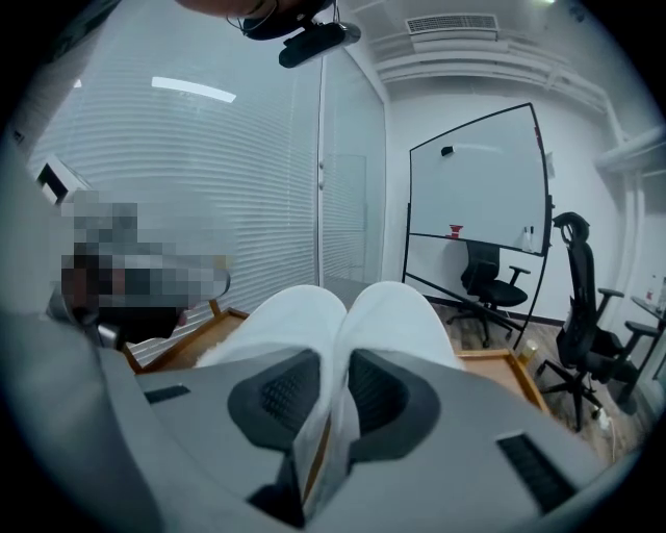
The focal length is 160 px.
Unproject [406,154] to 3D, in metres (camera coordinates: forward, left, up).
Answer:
(1.526, -0.842, 1.335)

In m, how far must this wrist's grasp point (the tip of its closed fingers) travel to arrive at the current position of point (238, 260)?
0.486

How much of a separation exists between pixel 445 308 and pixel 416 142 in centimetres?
200.1

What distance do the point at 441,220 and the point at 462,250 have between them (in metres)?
0.650

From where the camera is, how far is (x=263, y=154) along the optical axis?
18.29 inches

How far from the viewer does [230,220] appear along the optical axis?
0.426 meters

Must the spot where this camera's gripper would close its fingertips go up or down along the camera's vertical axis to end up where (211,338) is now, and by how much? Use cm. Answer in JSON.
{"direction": "down", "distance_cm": 9.8}

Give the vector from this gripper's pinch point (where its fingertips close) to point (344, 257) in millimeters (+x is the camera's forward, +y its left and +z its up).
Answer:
(920, -73, 119)

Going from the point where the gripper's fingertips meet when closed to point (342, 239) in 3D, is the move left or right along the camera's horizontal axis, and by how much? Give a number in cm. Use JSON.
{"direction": "right", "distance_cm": 5.7}

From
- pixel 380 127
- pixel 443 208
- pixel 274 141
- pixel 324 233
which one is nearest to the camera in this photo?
pixel 274 141

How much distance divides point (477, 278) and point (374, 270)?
952 mm

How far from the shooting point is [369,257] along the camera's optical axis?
1408mm

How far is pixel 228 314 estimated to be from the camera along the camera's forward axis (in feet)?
1.146

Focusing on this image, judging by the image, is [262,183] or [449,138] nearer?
[262,183]

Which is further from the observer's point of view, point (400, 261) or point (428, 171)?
point (400, 261)

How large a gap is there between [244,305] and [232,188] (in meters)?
0.391

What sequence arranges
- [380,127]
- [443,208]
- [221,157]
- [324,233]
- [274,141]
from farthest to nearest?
[380,127]
[443,208]
[324,233]
[274,141]
[221,157]

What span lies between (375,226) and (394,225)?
21.22 inches

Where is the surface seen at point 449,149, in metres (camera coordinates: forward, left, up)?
(0.886, -0.885, 0.918)

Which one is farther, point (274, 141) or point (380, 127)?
point (380, 127)

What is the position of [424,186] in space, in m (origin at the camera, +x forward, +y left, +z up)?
(1.247, -0.824, 0.748)

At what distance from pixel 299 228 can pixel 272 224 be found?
0.455 ft

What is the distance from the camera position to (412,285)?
1.912 metres

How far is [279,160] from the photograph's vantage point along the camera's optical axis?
523 millimetres

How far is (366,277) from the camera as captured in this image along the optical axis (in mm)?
1416

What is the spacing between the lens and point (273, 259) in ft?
1.923

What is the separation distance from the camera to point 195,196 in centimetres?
32.6
